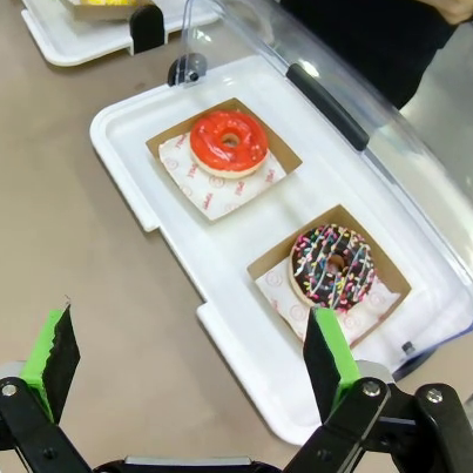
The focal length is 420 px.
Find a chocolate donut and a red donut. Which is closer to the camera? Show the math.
Chocolate donut: at (333, 272), depth ≈ 41.3 cm
Red donut: at (229, 141), depth ≈ 49.9 cm
Comparison: 41.3 < 49.9
Answer: chocolate donut
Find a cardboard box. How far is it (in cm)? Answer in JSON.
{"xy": [338, 215], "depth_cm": 45.4}
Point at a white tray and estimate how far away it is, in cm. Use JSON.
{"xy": [259, 349], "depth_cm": 40.3}
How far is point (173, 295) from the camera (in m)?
0.44
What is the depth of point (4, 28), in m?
0.65
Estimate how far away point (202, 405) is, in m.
0.38
